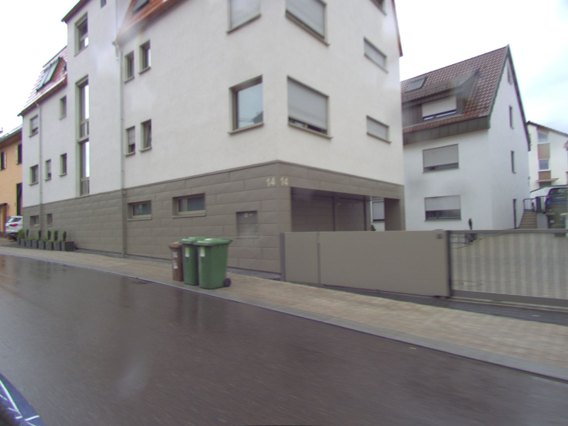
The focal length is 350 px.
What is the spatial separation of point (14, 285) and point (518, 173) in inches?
1033

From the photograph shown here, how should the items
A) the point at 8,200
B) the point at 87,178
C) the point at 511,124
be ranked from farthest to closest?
the point at 8,200 > the point at 511,124 > the point at 87,178

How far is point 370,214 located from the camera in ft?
53.6

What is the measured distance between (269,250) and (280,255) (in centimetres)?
36

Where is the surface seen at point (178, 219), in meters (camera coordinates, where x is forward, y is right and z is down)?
(11.52, -3.43, 0.21)

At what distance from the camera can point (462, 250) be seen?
6261 mm

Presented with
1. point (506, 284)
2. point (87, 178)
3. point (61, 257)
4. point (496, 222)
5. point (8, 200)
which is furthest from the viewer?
point (8, 200)

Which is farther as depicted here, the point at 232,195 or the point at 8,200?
the point at 8,200

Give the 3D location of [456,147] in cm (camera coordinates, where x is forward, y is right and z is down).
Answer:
(2005, 979, -362)

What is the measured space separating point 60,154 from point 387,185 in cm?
1632

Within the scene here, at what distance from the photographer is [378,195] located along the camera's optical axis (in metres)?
13.3

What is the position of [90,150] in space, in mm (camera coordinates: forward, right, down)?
(18026, -9844, -3112)

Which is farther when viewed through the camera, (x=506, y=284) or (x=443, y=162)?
(x=443, y=162)

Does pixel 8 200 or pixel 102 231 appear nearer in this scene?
pixel 102 231

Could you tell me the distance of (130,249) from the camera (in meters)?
13.5

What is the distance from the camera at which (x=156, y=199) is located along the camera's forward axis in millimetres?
12424

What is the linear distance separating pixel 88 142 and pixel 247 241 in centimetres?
1077

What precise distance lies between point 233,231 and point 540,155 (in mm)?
39207

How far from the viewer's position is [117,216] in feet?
46.6

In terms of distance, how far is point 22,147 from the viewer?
968 inches

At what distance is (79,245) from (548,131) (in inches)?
1690

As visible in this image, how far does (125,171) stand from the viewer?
13771mm

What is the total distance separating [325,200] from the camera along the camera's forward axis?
1346 cm
